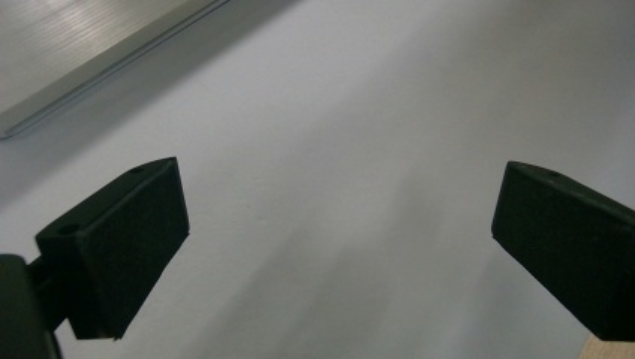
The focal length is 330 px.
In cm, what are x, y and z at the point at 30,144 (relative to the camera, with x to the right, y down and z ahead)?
(-15.8, -2.0, 17.7)

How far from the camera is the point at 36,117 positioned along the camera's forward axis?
181 millimetres

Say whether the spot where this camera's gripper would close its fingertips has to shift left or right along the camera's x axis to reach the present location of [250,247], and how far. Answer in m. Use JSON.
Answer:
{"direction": "left", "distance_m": 0.038}

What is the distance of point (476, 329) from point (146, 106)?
196mm

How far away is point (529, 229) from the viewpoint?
0.262 ft

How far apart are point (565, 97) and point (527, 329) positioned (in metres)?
0.126

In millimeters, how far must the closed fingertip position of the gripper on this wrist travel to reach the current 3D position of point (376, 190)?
42

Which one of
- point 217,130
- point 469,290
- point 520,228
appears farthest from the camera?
point 217,130

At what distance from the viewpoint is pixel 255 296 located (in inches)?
5.04

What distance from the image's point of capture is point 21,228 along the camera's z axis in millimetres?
151

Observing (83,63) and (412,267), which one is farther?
(83,63)

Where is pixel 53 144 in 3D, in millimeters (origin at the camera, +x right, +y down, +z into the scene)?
(-144, -19, 176)

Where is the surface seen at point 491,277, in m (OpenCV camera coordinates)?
(0.068, 0.038, 0.126)

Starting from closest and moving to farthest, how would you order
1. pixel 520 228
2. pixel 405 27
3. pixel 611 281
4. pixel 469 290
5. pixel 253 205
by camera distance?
pixel 611 281 < pixel 520 228 < pixel 469 290 < pixel 253 205 < pixel 405 27

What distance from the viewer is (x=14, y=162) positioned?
0.562 feet

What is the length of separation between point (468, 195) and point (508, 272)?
0.036m

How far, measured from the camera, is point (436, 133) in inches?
6.47

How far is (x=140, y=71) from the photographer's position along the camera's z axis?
20.2 cm

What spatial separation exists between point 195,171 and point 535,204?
141 mm

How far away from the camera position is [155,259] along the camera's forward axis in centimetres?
7.8

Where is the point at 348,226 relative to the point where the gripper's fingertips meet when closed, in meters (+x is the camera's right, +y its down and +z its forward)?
(0.003, 0.018, 0.029)

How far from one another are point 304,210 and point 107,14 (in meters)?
0.191

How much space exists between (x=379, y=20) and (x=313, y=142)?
0.358 ft

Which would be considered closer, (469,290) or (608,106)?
(469,290)

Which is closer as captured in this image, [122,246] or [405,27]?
[122,246]

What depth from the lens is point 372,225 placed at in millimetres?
141

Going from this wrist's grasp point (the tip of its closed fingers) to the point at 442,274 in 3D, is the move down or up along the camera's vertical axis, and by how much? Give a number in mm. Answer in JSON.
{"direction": "down", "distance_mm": 36}
